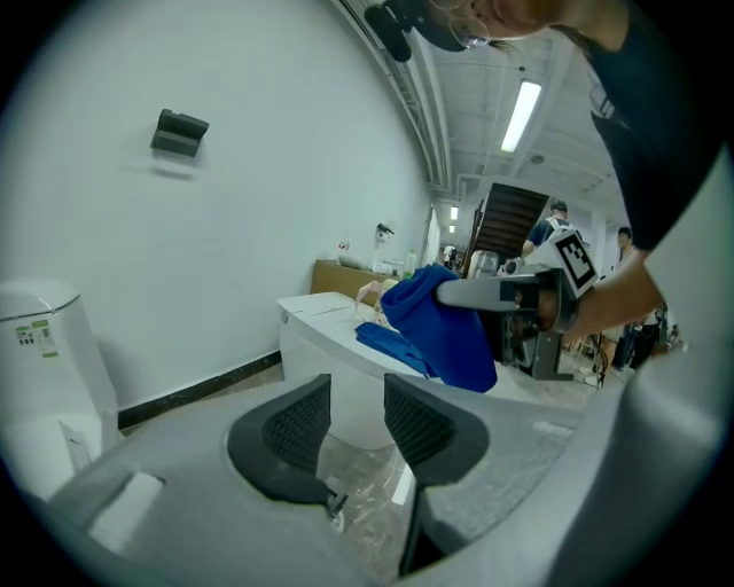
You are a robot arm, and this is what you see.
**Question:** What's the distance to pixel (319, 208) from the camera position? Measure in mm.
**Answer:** approximately 993mm

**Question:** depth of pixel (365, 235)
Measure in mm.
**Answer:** approximately 1565mm

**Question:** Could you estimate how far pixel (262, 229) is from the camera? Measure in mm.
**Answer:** approximately 715mm

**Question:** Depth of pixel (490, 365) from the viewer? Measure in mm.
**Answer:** approximately 158mm

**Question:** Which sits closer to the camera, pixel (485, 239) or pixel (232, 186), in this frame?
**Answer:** pixel (232, 186)

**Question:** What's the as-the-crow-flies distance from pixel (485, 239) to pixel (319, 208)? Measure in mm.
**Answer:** approximately 4574mm

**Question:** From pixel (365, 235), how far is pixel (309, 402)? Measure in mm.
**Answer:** approximately 1588mm

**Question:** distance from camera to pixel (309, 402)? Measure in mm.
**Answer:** approximately 80mm

